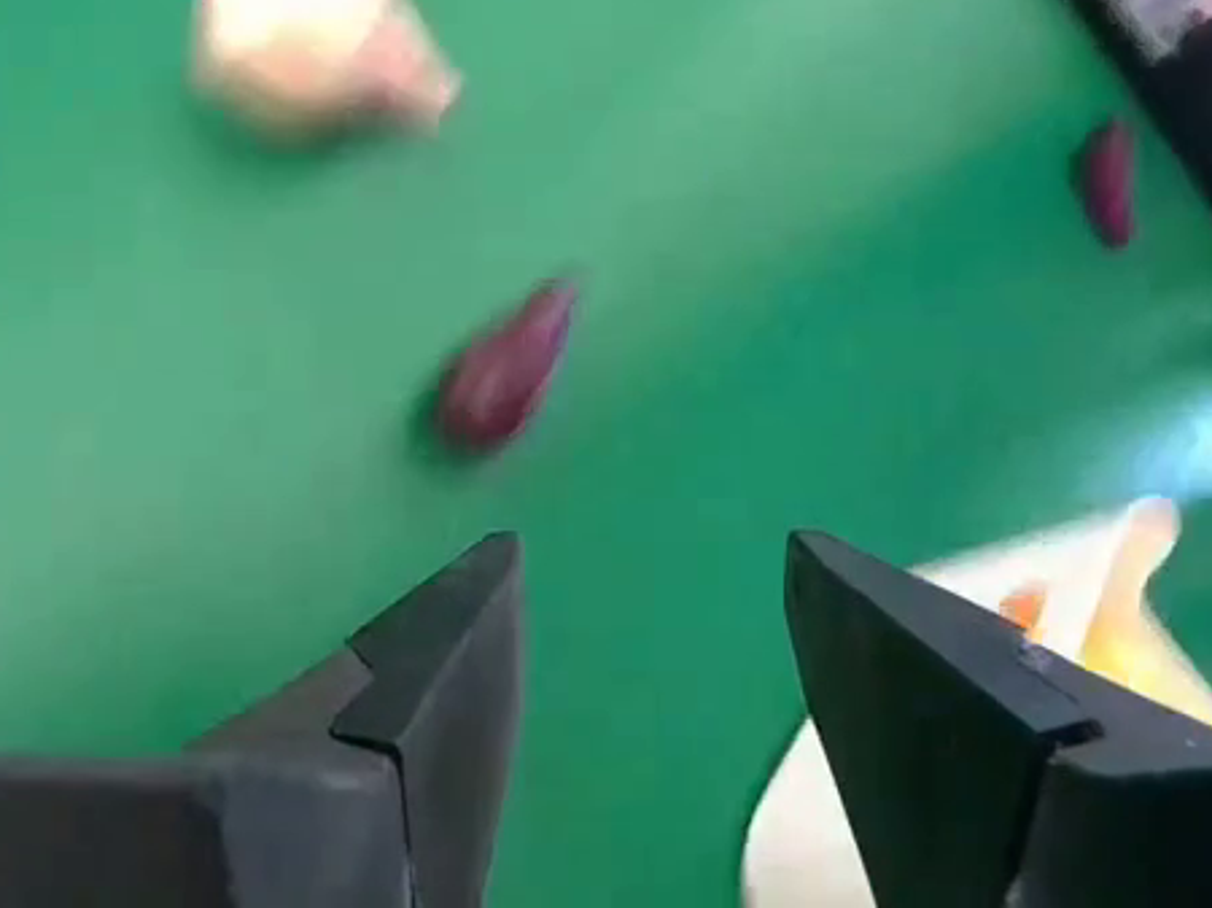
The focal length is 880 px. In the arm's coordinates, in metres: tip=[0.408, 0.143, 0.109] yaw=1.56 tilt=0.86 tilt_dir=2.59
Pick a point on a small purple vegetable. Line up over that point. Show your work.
Small purple vegetable: pixel (505, 365)
Where the gripper would land: (378, 661)
Offset right in the image ≈ 0.018 m
Offset up in the image ≈ 0.067 m
Image right, in the arm's axes = (cos(yaw), sin(yaw)) = (cos(1.56), sin(1.56)) = (0.011, 1.000)
Image up, in the arm's axes = (-sin(yaw), cos(yaw)) = (-1.000, 0.011)
Move = offset right * image right + offset up * image up = 0.018 * (0.011, 1.000) + 0.067 * (-1.000, 0.011) = (-0.067, 0.019) m
Goal = tip + move = (0.408, 0.143) + (-0.067, 0.019) = (0.341, 0.162) m
Length of the move = sqrt((-0.067)^2 + 0.019^2) = 0.070 m
Lined up to begin with (within 0.02 m)? 0.070 >= 0.02, so no
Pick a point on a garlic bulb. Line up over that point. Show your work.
Garlic bulb: pixel (311, 52)
Where the gripper would land: (378, 661)
Offset right in the image ≈ -0.037 m
Offset up in the image ≈ 0.129 m
Image right, in the arm's axes = (cos(yaw), sin(yaw)) = (cos(1.56), sin(1.56)) = (0.011, 1.000)
Image up, in the arm's axes = (-sin(yaw), cos(yaw)) = (-1.000, 0.011)
Move = offset right * image right + offset up * image up = -0.037 * (0.011, 1.000) + 0.129 * (-1.000, 0.011) = (-0.129, -0.036) m
Goal = tip + move = (0.408, 0.143) + (-0.129, -0.036) = (0.279, 0.107) m
Length of the move = sqrt((-0.129)^2 + (-0.036)^2) = 0.134 m
Lined up to begin with (within 0.02 m)? 0.134 >= 0.02, so no
